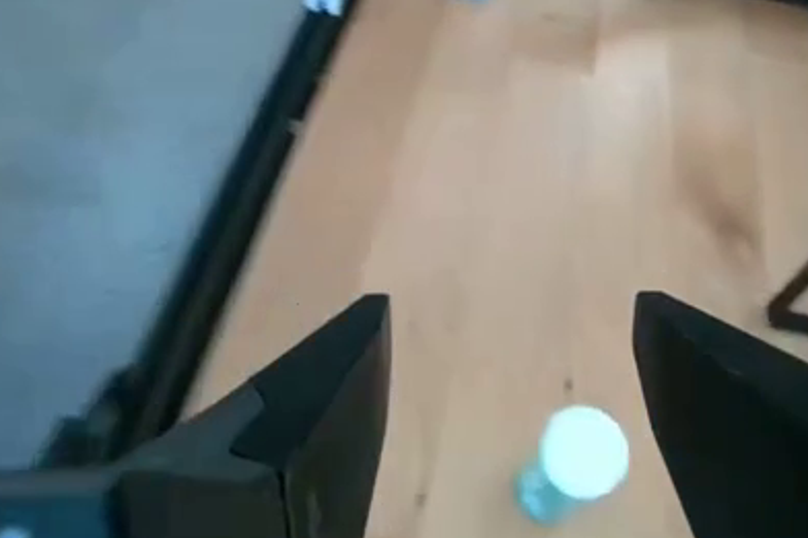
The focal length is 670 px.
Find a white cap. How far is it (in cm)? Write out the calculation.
Pixel: (584, 444)
Edges: (584, 407), (584, 499)
Apparent size = 499 - 407 = 92 px
True size: about 2.7 cm
Depth = focal length * true size / apparent size = 670 * 2.7 / 92 = 19.7 cm
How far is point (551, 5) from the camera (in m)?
0.416
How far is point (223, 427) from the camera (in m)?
0.064
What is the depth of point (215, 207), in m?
0.308
